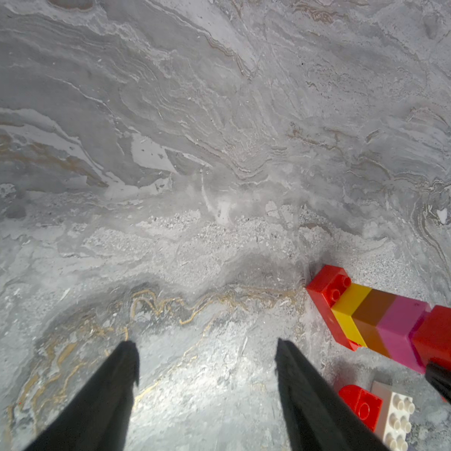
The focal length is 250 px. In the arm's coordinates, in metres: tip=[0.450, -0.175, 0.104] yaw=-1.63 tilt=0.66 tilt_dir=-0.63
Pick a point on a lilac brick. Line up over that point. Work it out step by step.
Lilac brick: at (400, 323)
Where the gripper would land: (159, 299)
Gap right in the image ≈ 0.147 m
Gap up in the image ≈ -0.014 m
Image right, in the arm's axes = (cos(yaw), sin(yaw)) = (cos(-1.63), sin(-1.63)) = (-0.059, -0.998)
Image up, in the arm's axes = (-sin(yaw), cos(yaw)) = (0.998, -0.059)
Move = gap right · image right + gap up · image up = 0.147 · (-0.059, -0.998) + (-0.014) · (0.998, -0.059) = (-0.023, -0.146) m
Goal = tip + move = (0.450, -0.175) + (-0.023, -0.146) = (0.427, -0.321) m
Length of the move = √((-0.023)² + (-0.146)²) = 0.148 m
Lined up before the move (within 0.02 m)? 0.148 ≥ 0.02, so no
